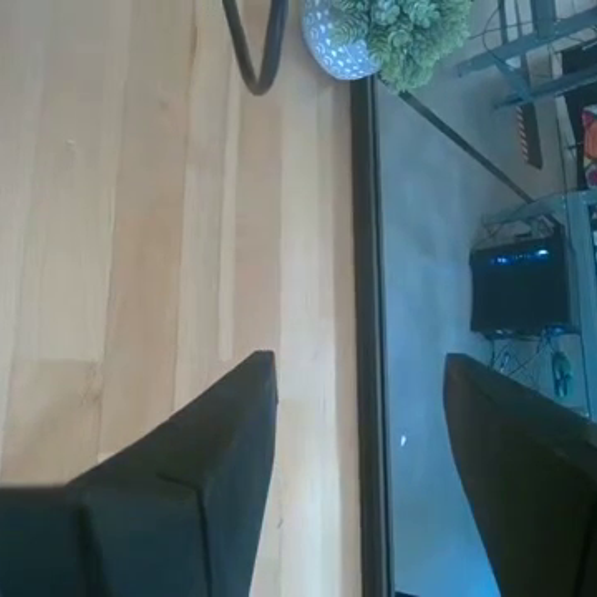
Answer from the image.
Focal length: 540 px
lateral/vertical alignment correction for the plant at (412, 32)
Answer:
2.5in to the right / 4.0in up.
Along the tool's pointing axis, how far past the tip is the plant at (412, 32)?
Answer:
Approximately 14.8in.
